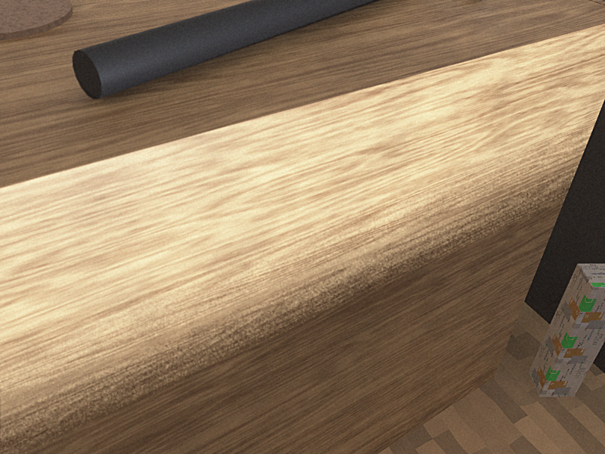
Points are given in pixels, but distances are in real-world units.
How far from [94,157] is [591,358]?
61.0 cm

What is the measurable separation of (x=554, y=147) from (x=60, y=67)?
1.255 feet

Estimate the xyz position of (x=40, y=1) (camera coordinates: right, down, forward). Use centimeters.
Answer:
(-17.8, -15.3, 39.6)

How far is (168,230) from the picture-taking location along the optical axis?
11.62 inches

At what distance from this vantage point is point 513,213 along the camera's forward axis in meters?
0.51

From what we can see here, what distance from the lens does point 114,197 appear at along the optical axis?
0.27m

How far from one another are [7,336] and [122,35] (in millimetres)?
197

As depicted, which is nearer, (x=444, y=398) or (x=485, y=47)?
(x=485, y=47)

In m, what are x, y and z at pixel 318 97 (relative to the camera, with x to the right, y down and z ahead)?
(0.008, -0.068, 0.310)

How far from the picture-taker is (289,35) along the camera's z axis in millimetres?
379

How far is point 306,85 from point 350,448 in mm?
400

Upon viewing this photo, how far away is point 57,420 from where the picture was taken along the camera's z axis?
323 mm

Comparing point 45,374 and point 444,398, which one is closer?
point 45,374

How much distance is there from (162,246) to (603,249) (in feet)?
2.17

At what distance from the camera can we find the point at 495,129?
0.42 metres

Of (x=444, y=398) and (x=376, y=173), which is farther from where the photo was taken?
(x=444, y=398)

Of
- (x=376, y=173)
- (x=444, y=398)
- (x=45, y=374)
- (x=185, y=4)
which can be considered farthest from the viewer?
(x=444, y=398)

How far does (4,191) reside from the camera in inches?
9.26

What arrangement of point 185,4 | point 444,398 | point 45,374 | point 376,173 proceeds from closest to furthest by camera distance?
1. point 45,374
2. point 376,173
3. point 185,4
4. point 444,398

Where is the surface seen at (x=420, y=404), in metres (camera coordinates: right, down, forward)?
(0.127, 0.191, 0.629)

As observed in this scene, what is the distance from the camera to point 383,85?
329mm

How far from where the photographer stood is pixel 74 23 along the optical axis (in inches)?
14.90

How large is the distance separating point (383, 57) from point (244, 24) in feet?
0.28
